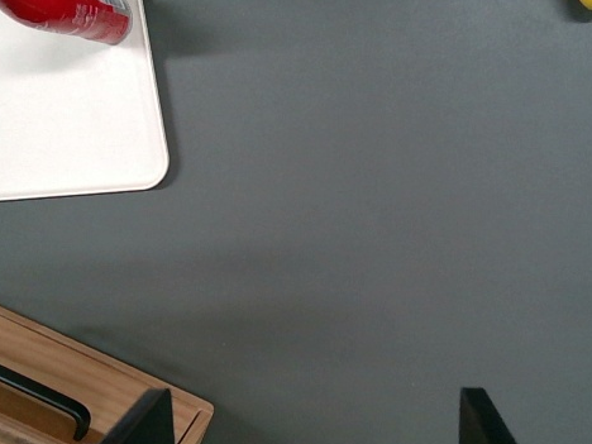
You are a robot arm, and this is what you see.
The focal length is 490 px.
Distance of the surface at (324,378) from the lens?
57.9 cm

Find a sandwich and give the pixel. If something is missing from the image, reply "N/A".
N/A

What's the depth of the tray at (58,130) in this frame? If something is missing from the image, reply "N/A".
55.6 cm

